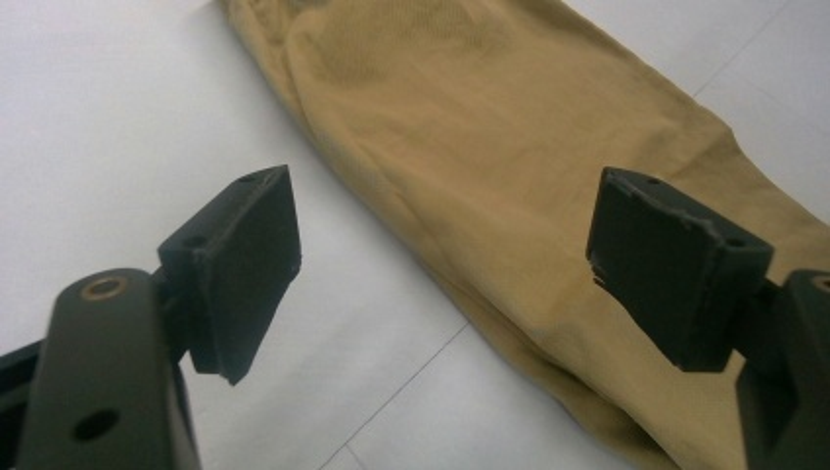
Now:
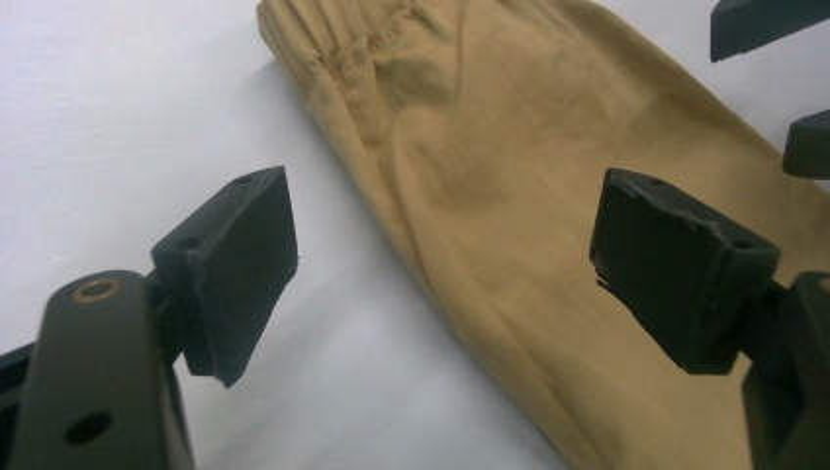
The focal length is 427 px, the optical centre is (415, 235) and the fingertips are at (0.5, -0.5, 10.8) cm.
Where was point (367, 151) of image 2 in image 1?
[270, 47]
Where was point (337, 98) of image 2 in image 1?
[246, 6]
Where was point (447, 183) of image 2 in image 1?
[327, 59]
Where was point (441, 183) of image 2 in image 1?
[322, 59]
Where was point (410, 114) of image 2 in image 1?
[302, 16]
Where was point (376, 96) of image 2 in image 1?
[277, 5]
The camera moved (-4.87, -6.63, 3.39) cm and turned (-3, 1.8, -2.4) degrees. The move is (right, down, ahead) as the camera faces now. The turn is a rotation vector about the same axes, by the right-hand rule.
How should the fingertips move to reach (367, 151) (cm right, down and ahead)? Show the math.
Same point in image 1: (270, 47)
Lens distortion: small
Corrected for the turn = (270, 47) rotated by (3, -1.8, 2.4) degrees = (260, 11)
Disparity in y = 11 - 151 = -140 px
Pixels from centre = 11 - 235 = -224 px
Depth = (focal length * move down - pixels from centre * move ahead) / disparity = (427 * (-6.63) - (-224) * 3.39) / (-140) = (-2831.01 - (-759.36)) / (-140) = -2071.65 / (-140) = 14.8 cm
Right of the camera = (x - centre x) * depth / focal length = (367 - 415) * 14.8 / 427 = -1.7 cm
Down from the camera = (y - centre y) * depth / focal length = (151 - 235) * 14.8 / 427 = -2.9 cm
Offset = (right, down, depth) - fingertips = (-1.7, -2.9, 14.8) - (0.5, -0.5, 10.8) = (-2.2, -2.4, 4.0) cm
Between the fingers? no
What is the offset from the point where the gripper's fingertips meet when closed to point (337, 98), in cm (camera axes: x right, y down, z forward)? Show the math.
Same point in image 1: (246, 6)
Lens distortion: small
Corrected for the turn = (246, 6) rotated by (3, -1.8, 2.4) degrees = (235, -34)
Disparity in y = -34 - 98 = -132 px
Pixels from centre = -34 - 235 = -269 px
Depth = (focal length * move down - pixels from centre * move ahead) / disparity = (427 * (-6.63) - (-269) * 3.39) / (-132) = (-2831.01 - (-911.91)) / (-132) = -1919.1 / (-132) = 14.5 cm
Right of the camera = (x - centre x) * depth / focal length = (337 - 415) * 14.5 / 427 = -2.6 cm
Down from the camera = (y - centre y) * depth / focal length = (98 - 235) * 14.5 / 427 = -4.7 cm
Offset = (right, down, depth) - fingertips = (-2.6, -4.7, 14.5) - (0.5, -0.5, 10.8) = (-3.1, -4.2, 3.7) cm
Between the fingers? no
